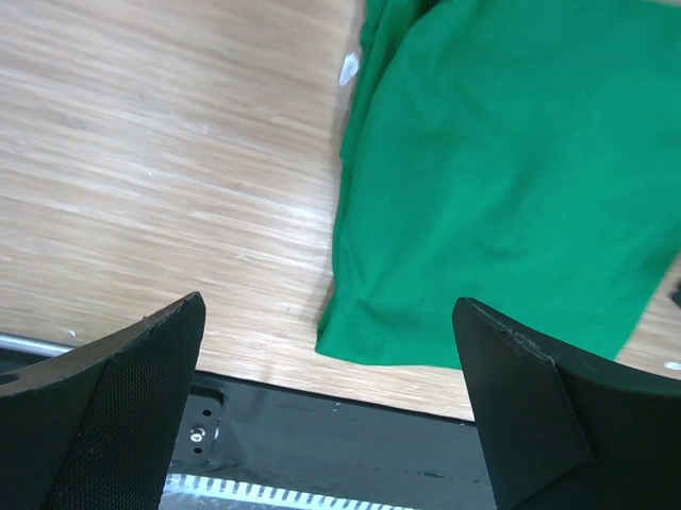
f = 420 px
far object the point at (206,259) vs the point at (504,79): the point at (206,259)
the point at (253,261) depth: 26.7 cm
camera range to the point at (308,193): 25.1 cm
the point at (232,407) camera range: 31.5 cm
